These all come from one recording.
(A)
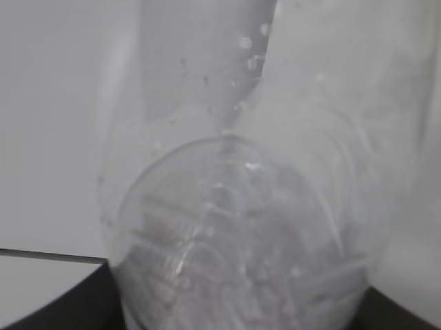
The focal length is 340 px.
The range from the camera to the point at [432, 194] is twenty-two centimetres.
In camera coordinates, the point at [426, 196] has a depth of twenty-two centimetres.
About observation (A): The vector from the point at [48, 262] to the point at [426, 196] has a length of thirty-four centimetres.
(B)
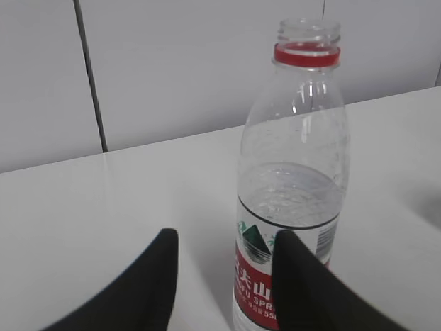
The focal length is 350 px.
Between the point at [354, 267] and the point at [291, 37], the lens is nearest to the point at [291, 37].
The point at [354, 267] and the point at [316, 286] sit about twenty-six centimetres from each other.
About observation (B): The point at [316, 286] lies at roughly eight centimetres from the camera.
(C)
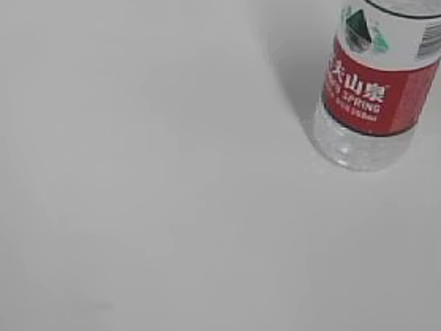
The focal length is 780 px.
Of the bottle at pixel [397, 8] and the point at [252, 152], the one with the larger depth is the point at [252, 152].
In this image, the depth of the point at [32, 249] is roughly forty-three centimetres.
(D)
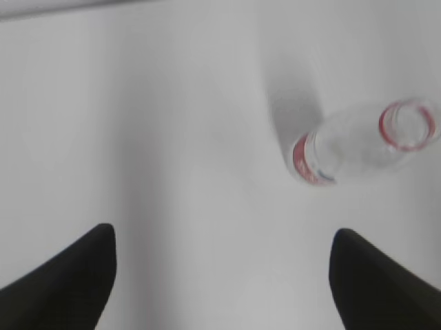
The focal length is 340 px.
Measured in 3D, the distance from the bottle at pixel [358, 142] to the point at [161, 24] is thirty-three centimetres.
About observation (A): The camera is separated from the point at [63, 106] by thirty-five centimetres.
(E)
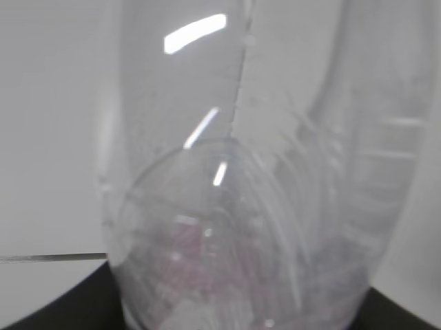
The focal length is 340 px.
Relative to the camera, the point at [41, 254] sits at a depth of thirty-three centimetres.
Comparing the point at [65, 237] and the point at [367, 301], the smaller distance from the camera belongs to the point at [367, 301].
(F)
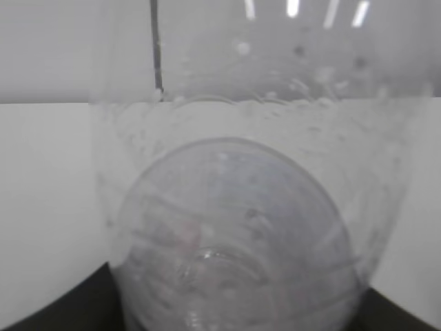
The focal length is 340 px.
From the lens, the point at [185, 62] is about thirty-six centimetres away.
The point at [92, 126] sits thirty-one centimetres from the camera.
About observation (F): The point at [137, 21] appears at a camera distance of thirty-two centimetres.
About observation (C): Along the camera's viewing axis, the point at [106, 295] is forty-one centimetres out.
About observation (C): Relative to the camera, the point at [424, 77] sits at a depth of forty-four centimetres.
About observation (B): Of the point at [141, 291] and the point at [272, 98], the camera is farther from the point at [272, 98].
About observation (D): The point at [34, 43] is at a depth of forty-six centimetres.
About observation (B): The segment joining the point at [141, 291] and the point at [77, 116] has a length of forty-five centimetres.
